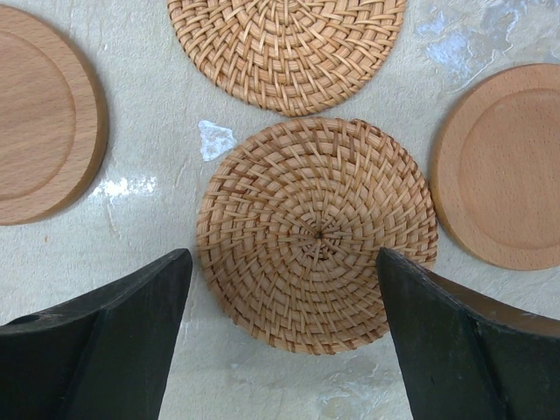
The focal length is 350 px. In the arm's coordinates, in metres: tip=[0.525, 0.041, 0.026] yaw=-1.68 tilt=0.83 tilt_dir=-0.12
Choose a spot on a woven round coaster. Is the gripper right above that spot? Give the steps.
Woven round coaster: at (317, 232)
Spot straight below the gripper: (283, 255)
Offset right in the picture ≈ 0.015 m
Offset up in the picture ≈ 0.010 m
Picture right, in the arm's axes = (cos(yaw), sin(yaw)) = (cos(-1.68), sin(-1.68)) = (-0.109, -0.994)
Picture up, in the arm's axes = (-sin(yaw), cos(yaw)) = (0.994, -0.109)
Move = offset right × picture right + offset up × picture up = 0.015 × (-0.109, -0.994) + 0.010 × (0.994, -0.109) = (0.008, -0.016) m
Goal = tip + move = (0.525, 0.041) + (0.008, -0.016) = (0.533, 0.025) m
Distance to move = √(0.008² + (-0.016)²) = 0.018 m
Lined up (within 0.02 m)? 0.018 < 0.02, so yes
